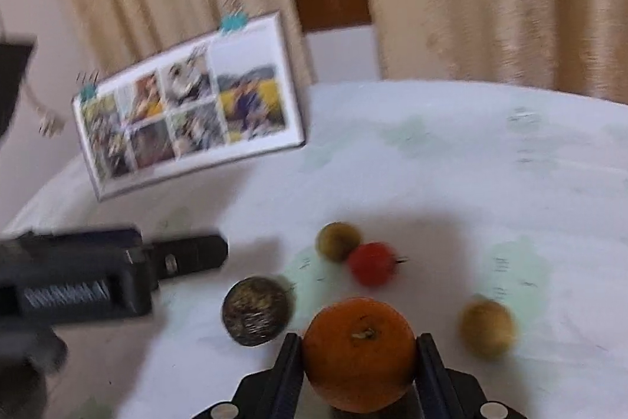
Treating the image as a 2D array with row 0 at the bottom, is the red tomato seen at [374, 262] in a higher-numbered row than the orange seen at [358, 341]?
Yes.
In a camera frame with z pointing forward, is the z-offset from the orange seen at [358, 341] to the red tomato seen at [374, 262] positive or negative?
Positive.
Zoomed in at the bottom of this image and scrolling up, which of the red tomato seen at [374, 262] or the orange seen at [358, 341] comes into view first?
The orange.
